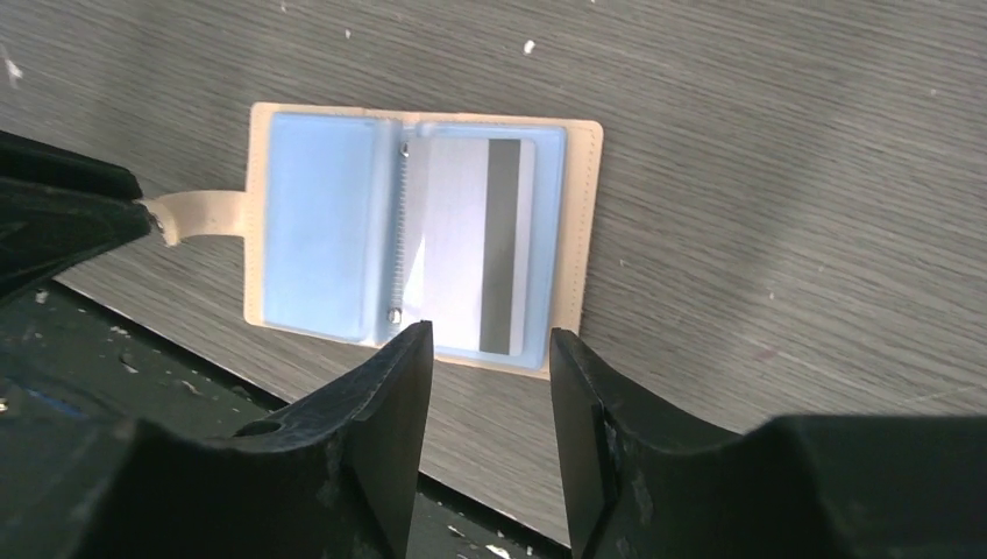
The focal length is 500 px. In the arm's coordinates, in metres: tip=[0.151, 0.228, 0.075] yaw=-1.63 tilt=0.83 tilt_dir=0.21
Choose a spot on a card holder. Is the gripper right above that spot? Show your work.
Card holder: at (409, 216)
Spot straight below the gripper: (528, 310)
Error right in the image: about -0.053 m
Error up in the image: about 0.039 m
Image right, in the arm's axes = (cos(yaw), sin(yaw)) = (cos(-1.63), sin(-1.63)) = (-0.059, -0.998)
Image up, in the arm's axes = (-sin(yaw), cos(yaw)) = (0.998, -0.059)
Move = error right * image right + error up * image up = -0.053 * (-0.059, -0.998) + 0.039 * (0.998, -0.059) = (0.042, 0.051) m
Target = tip + move = (0.151, 0.228) + (0.042, 0.051) = (0.193, 0.279) m
Distance to move = sqrt(0.042^2 + 0.051^2) = 0.066 m
Lined up (within 0.02 m)? 0.066 >= 0.02, so no
